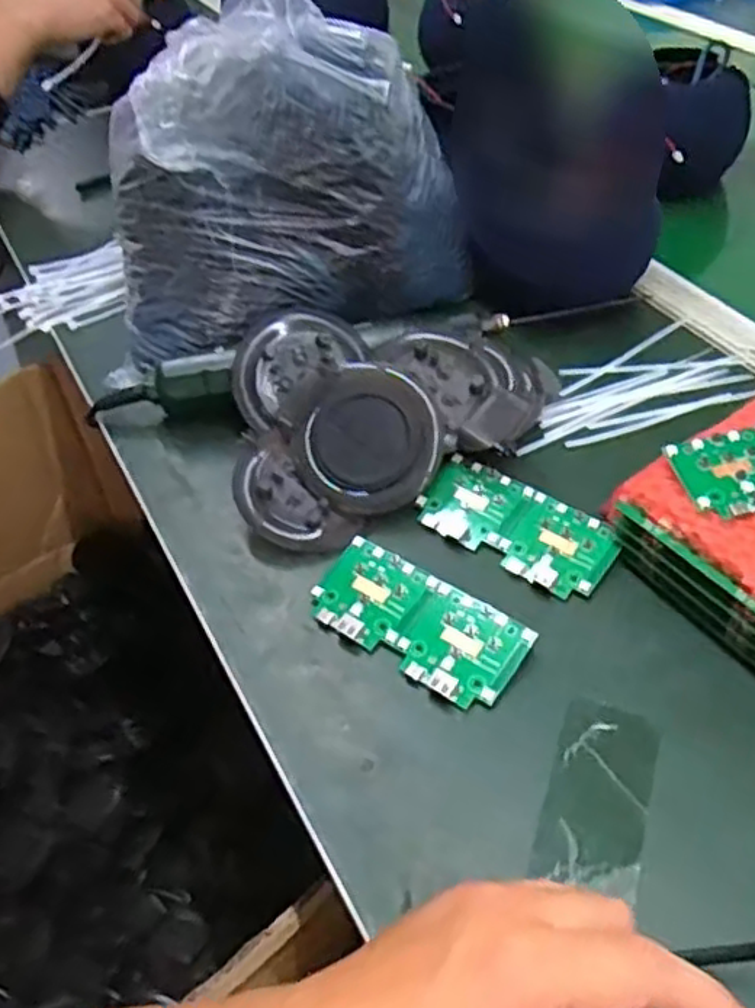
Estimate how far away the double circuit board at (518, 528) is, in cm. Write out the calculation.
Endpoints: (430, 485), (607, 573)
True span ≈ 11.2 cm
Span in the image = √((607 − 430)² + (573 − 485)²) = 198 px
Focal length ≈ 840 px
Depth = focal length × true span / span in the image = 840 × 11.2 / 198 = 47.5 cm
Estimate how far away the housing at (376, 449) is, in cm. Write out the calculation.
Endpoints: (366, 362), (366, 517)
True span ≈ 9.2 cm
Span in the image = 517 − 362 = 155 px
Depth = focal length × true span / span in the image = 840 × 9.2 / 155 = 49.9 cm
